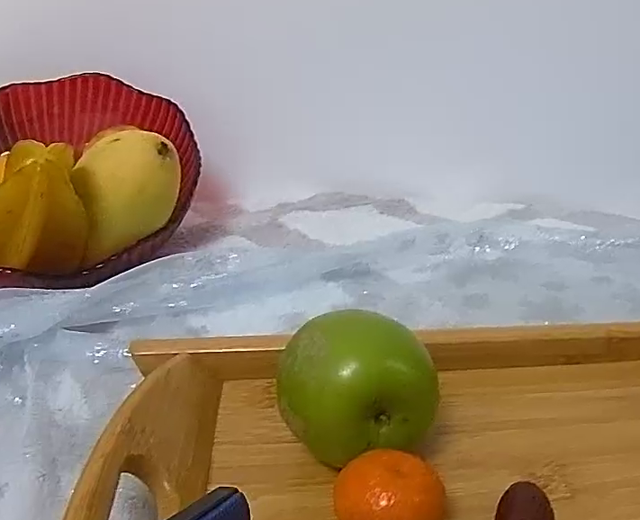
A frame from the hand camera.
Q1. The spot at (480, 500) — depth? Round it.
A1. It's about 23 centimeters away.

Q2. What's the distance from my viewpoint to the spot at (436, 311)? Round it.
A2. Looks like 38 centimeters.

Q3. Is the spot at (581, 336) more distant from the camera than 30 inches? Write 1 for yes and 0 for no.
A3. 0

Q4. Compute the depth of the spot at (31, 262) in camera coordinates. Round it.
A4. I'd say 41 centimeters.

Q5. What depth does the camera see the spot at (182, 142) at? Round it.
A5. Its depth is about 51 centimeters.

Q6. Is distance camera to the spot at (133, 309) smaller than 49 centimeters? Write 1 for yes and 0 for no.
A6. 1

